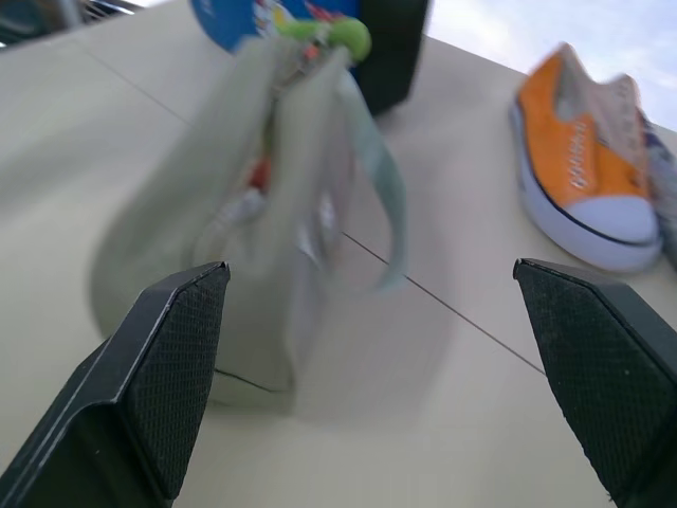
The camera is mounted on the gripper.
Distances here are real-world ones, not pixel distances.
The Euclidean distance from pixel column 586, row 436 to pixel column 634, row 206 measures 11.2 inches.
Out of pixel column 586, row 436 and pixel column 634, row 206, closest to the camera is pixel column 586, row 436.
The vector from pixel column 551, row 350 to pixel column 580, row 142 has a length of 11.9 inches.
